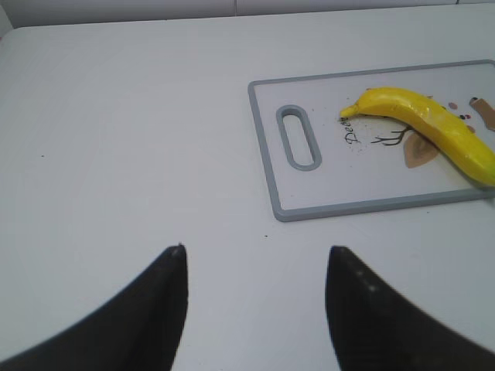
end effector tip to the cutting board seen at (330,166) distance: 329 mm
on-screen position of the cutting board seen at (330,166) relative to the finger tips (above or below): above
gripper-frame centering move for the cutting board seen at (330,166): right by 89 mm / down by 70 mm
